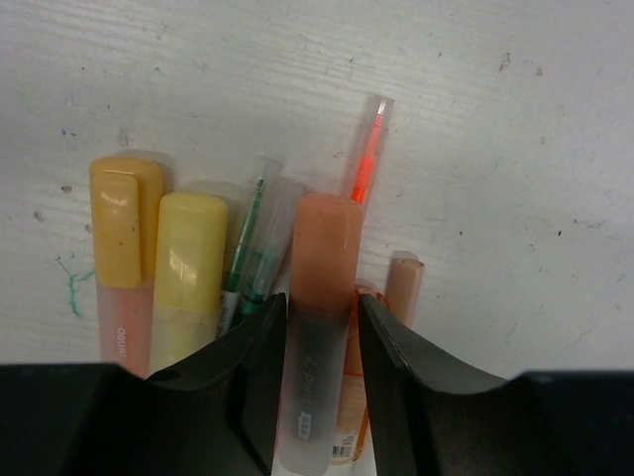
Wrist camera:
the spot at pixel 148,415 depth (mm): 40
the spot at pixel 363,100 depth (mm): 145
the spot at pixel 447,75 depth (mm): 145
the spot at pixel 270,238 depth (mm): 150
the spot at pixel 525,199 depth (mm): 164
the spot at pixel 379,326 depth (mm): 107
